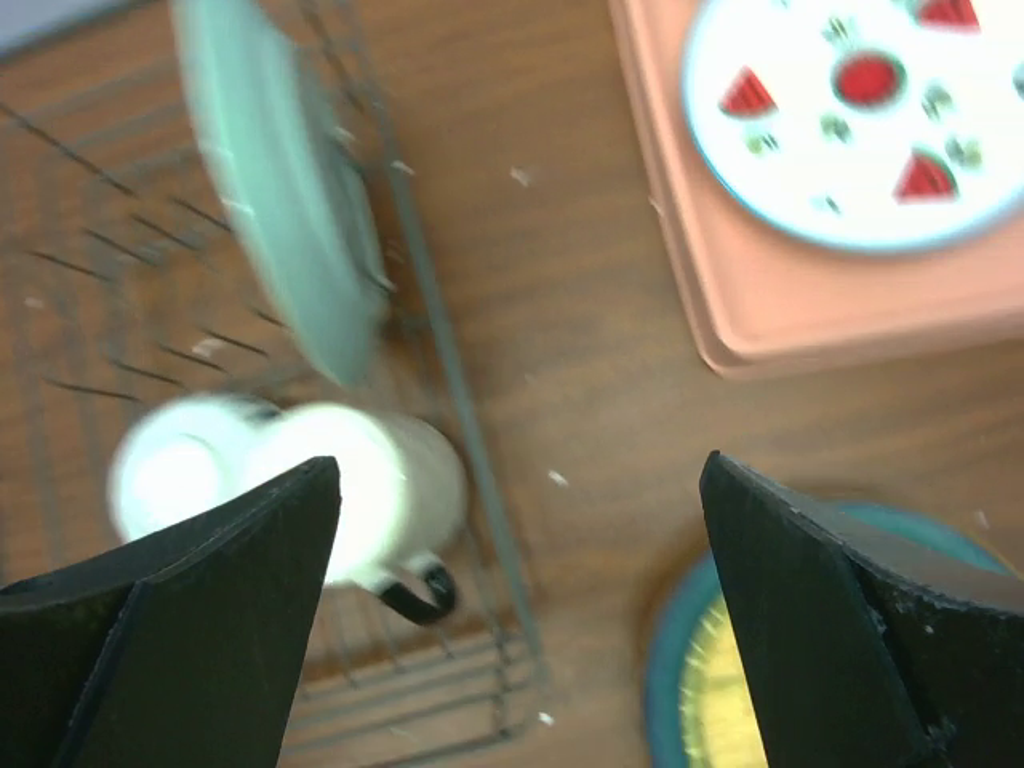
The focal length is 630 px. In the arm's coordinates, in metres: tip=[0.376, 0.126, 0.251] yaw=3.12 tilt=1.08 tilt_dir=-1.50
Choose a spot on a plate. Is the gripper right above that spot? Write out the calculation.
Plate: at (861, 124)
Going straight down, the gripper lands at: (589, 500)
Gap right in the image ≈ 0.160 m
Gap up in the image ≈ 0.207 m
Image right, in the arm's axes = (cos(yaw), sin(yaw)) = (cos(3.12), sin(3.12)) = (-1.000, 0.022)
Image up, in the arm's axes = (-sin(yaw), cos(yaw)) = (-0.022, -1.000)
Move = gap right × image right + gap up × image up = 0.160 × (-1.000, 0.022) + 0.207 × (-0.022, -1.000) = (-0.165, -0.203) m
Goal = tip + move = (0.376, 0.126) + (-0.165, -0.203) = (0.211, -0.077) m
Length of the move = √((-0.165)² + (-0.203)²) = 0.262 m
Lined up (within 0.02 m)? 0.262 ≥ 0.02, so no
